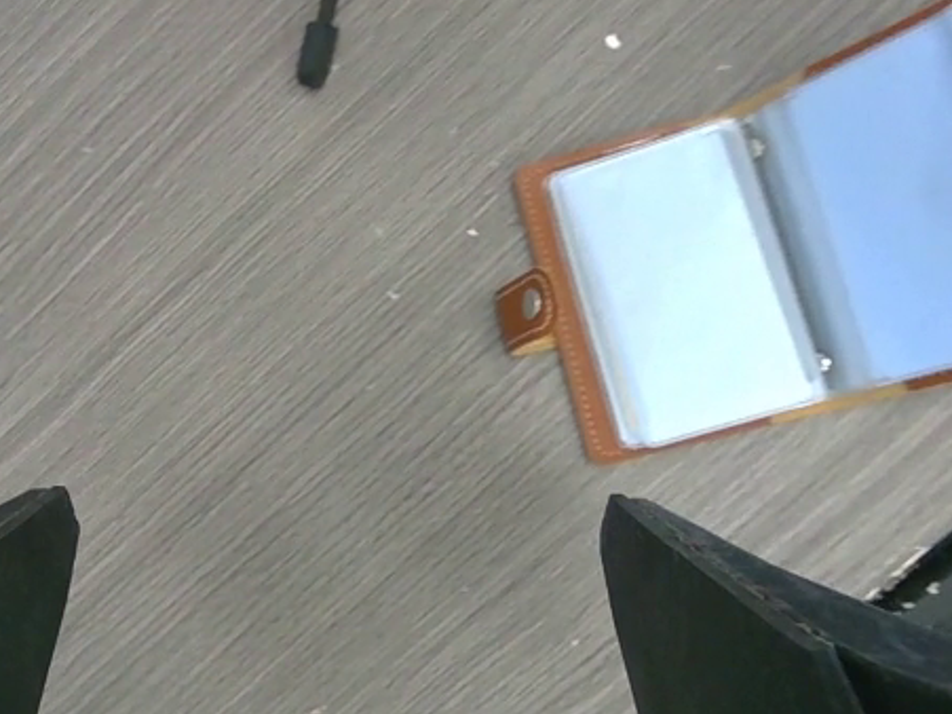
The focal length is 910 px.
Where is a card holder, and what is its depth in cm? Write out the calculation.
Position in the image: (834, 248)
Edge pixels: (747, 102), (850, 404)
Apparent size = sqrt((850 - 747)**2 + (404 - 102)**2) = 319 px
Actual size ~ 10.2 cm
Depth = focal length * actual size / apparent size = 910 * 10.2 / 319 = 29.1 cm
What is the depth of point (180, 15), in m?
0.336
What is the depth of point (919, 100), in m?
0.253
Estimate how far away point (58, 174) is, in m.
0.339
